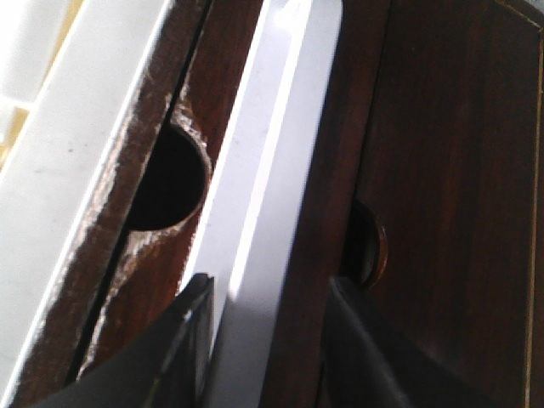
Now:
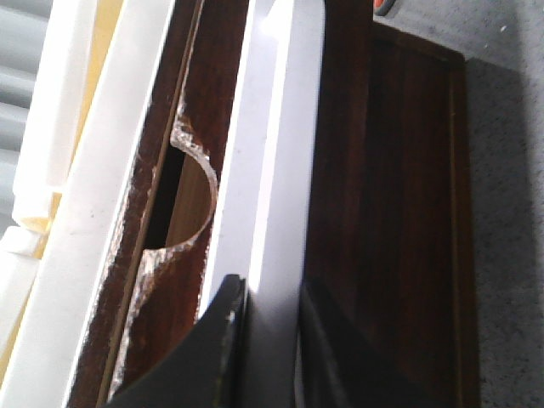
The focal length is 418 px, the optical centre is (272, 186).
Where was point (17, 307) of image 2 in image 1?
out of view
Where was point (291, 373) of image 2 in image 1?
on the gripper
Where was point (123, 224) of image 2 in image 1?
[116, 169]
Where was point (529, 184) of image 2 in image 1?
out of view
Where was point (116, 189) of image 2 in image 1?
[110, 119]
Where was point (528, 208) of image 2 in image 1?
out of view
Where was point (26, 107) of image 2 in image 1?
out of view
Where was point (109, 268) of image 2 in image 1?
[87, 229]
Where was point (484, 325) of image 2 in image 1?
out of view
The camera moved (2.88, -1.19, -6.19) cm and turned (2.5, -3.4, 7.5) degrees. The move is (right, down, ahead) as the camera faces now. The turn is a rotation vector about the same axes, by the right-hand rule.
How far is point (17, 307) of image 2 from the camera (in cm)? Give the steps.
Same point in image 1: out of view, so can't triangulate
Depth ~ 19.3 cm
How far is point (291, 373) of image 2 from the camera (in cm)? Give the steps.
Same point in image 1: it moves with the camera, so can't triangulate
Depth ~ 9.7 cm
